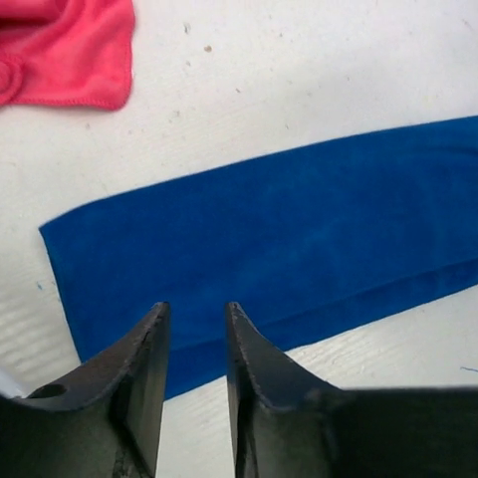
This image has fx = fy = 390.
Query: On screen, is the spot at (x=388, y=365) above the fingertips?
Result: no
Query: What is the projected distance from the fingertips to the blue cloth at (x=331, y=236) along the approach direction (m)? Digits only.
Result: 0.141
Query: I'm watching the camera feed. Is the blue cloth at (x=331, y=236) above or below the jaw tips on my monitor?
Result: above
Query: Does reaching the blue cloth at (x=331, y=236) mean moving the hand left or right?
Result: right
